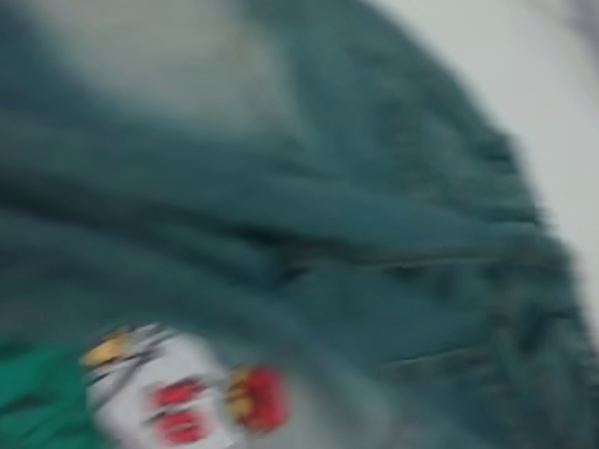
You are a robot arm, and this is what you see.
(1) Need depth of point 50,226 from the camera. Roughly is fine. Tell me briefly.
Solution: Maybe 0.29 metres.
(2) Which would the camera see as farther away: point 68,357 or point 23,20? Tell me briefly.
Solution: Point 23,20 is farther.
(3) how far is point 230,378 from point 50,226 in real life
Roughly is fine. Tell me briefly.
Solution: That's roughly 0.08 metres.
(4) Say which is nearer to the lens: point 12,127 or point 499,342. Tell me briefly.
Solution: Closer: point 12,127
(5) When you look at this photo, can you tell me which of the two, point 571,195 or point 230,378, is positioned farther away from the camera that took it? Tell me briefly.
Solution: It's point 571,195.
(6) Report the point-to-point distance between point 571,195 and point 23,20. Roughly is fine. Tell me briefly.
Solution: That's roughly 0.49 metres.
